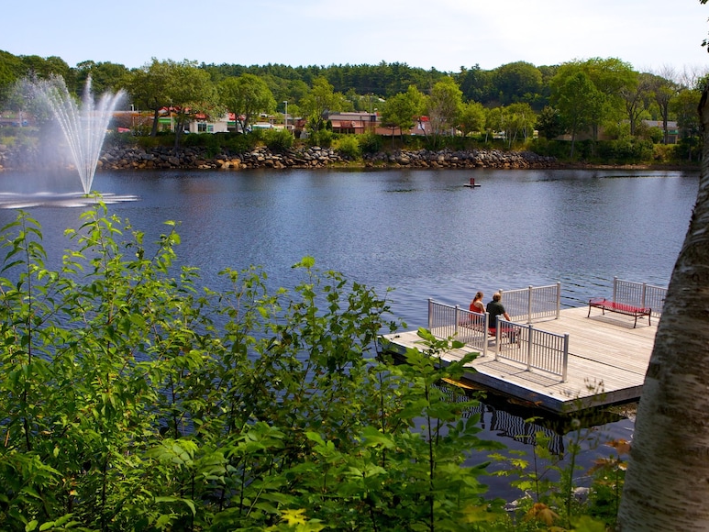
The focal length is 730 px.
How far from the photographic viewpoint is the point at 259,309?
6.82m

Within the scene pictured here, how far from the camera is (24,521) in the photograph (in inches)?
172

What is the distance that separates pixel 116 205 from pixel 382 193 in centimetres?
2414

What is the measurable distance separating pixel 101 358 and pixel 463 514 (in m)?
3.05

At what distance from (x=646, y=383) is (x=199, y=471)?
2.48 m

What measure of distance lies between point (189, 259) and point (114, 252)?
25.2 metres

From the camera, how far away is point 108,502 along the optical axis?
5174 millimetres

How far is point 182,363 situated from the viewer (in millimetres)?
5826

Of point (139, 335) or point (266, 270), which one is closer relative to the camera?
point (139, 335)

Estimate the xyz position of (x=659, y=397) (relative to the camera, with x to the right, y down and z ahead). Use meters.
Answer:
(1.06, 0.46, 2.53)

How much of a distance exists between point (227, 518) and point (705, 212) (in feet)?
9.01

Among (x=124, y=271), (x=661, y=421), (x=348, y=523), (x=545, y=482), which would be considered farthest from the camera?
(x=124, y=271)

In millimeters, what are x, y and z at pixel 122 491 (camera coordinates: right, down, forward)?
(-1634, 1586, 5200)

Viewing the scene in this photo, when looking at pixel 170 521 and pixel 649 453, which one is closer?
pixel 649 453

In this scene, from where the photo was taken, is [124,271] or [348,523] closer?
[348,523]

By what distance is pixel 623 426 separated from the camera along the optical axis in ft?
44.2

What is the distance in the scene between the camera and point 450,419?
155 inches

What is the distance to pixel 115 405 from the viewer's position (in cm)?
502

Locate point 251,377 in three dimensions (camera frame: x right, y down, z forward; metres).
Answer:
(-0.88, 0.95, 6.29)

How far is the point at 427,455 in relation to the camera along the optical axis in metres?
3.93

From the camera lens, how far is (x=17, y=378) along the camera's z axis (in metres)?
4.51

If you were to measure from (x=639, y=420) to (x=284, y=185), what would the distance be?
6877 centimetres

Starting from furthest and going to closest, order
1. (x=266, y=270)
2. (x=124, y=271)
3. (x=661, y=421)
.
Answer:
1. (x=266, y=270)
2. (x=124, y=271)
3. (x=661, y=421)
